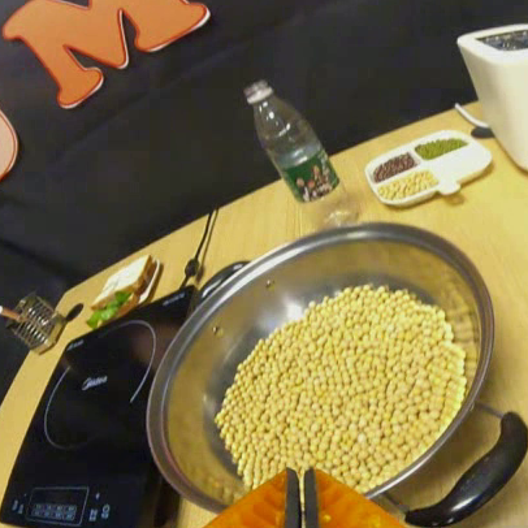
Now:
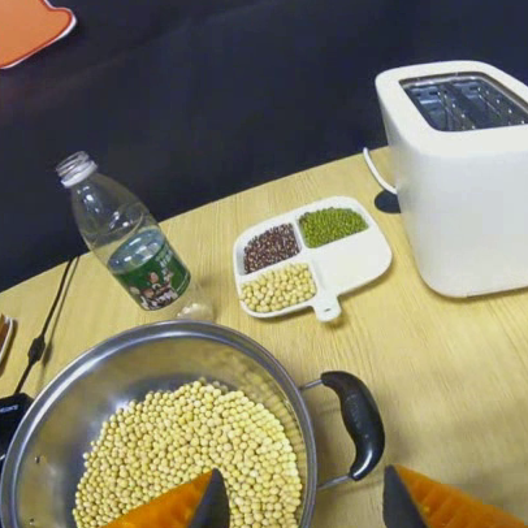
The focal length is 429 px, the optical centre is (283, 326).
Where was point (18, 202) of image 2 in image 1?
[165, 163]
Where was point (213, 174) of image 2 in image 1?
[336, 132]
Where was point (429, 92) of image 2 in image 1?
[497, 42]
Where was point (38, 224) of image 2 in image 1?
[182, 182]
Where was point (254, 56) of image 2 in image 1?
[355, 35]
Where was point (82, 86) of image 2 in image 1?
[218, 63]
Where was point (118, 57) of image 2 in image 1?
[246, 40]
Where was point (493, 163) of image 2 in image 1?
out of view
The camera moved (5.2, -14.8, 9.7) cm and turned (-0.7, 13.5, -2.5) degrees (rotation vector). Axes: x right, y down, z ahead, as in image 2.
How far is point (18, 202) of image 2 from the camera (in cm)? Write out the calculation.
Same point in image 1: (165, 163)
Lens distortion: too large to triangulate
Depth ≈ 58.7 cm
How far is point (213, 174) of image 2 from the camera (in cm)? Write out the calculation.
Same point in image 1: (336, 132)
Lens distortion: too large to triangulate
Depth ≈ 61.8 cm
